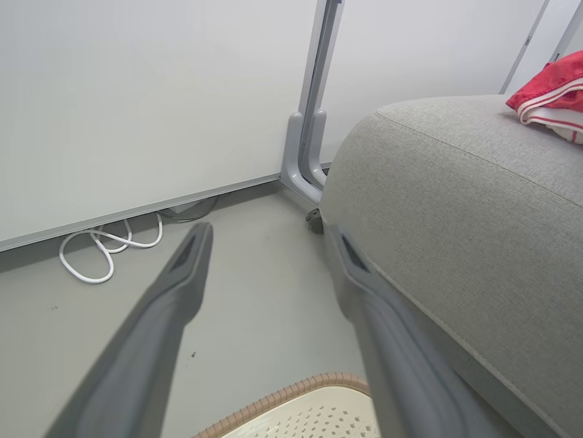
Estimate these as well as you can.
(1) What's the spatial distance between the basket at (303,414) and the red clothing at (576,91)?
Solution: 0.488 meters
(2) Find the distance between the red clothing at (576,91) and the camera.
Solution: 0.348 meters
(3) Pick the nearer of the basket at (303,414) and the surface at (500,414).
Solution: the basket at (303,414)
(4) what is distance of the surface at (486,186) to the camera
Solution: 0.345 meters
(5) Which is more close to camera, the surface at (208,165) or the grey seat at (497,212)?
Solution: the grey seat at (497,212)
